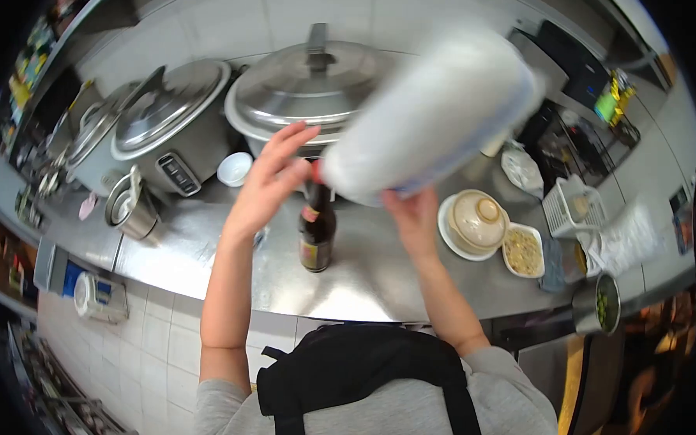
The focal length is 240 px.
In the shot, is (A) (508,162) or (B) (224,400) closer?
(B) (224,400)

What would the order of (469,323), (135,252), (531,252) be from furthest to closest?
(135,252) > (531,252) > (469,323)

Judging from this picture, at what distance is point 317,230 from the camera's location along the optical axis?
1.317 feet

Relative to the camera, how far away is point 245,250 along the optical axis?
0.803 feet

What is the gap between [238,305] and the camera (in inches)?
10.31

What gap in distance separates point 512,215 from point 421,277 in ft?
1.901

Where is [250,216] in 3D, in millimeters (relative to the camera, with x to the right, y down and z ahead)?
(-96, -2, 223)

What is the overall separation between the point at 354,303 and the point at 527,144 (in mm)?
887

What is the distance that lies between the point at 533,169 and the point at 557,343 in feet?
1.736

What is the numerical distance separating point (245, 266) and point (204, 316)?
10.7cm

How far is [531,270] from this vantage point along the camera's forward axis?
476 millimetres

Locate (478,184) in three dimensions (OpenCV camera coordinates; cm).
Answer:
(46.7, -12.1, 76.6)

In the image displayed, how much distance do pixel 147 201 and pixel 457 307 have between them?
0.804 m

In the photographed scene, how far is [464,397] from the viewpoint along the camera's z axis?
0.533 feet

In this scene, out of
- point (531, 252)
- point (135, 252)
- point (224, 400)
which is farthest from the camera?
point (135, 252)

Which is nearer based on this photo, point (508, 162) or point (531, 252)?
point (531, 252)

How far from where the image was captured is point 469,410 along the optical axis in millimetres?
146

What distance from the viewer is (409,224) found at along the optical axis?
0.283 meters

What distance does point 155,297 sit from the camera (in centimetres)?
119.4

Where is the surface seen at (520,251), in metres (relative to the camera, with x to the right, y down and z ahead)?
(0.429, 0.082, 0.481)

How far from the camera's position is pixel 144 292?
120.3 centimetres

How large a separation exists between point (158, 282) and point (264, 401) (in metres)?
0.575
